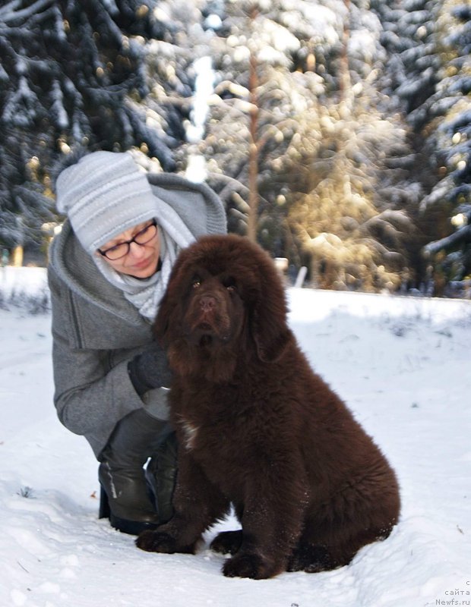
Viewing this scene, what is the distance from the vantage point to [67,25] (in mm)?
8695

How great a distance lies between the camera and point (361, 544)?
270 cm

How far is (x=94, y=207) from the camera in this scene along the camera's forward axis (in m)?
3.13

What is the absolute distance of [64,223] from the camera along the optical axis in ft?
11.3

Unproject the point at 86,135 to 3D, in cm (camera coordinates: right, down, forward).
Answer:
(-191, -215, 909)

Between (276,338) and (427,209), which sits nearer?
(276,338)

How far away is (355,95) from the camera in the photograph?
20.6 m

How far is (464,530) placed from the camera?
2.87 meters

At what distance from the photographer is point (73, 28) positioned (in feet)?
28.8

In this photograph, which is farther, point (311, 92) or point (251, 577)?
point (311, 92)

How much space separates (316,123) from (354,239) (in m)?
3.46

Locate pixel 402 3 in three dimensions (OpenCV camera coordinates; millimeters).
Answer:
(5010, -9027, 21391)

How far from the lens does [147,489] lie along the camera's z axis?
3488 mm

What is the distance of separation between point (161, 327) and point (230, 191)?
599 inches

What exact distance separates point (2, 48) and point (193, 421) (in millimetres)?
6912

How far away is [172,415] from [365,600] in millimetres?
1023

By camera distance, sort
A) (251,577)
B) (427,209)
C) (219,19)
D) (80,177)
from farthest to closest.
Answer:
(427,209) → (219,19) → (80,177) → (251,577)

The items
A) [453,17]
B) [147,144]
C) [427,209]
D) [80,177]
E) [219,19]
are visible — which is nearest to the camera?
[80,177]

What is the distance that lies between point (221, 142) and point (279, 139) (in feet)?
4.60

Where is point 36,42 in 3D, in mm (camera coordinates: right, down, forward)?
(-2379, -3113, 8492)

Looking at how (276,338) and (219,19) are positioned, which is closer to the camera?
(276,338)

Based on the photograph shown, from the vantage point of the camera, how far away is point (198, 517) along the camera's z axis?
2822 millimetres

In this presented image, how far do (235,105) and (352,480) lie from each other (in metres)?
15.1
